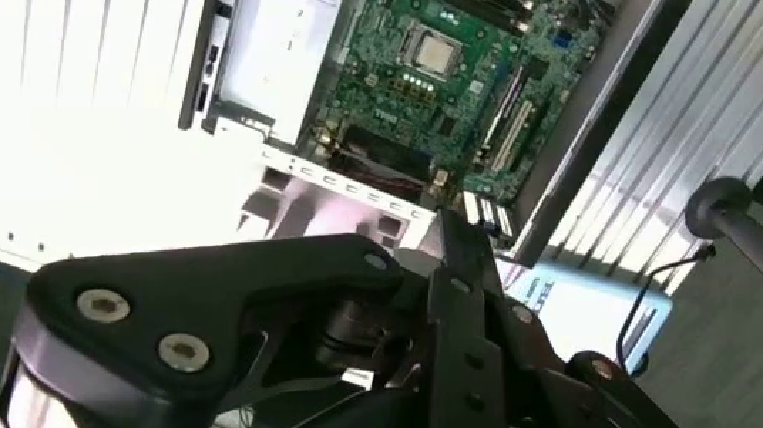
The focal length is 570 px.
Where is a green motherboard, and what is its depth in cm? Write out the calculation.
Location: (460, 90)
Edges: (359, 16), (555, 121)
Size in the image = sqrt((555 - 359)^2 + (121 - 16)^2) = 222 px
Physical size: about 24.6 cm
Distance from the camera = focal length * physical size / size in the image = 570 * 24.6 / 222 = 63.2 cm
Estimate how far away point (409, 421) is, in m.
0.085
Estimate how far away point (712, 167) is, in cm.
68.9
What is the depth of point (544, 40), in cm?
60.3
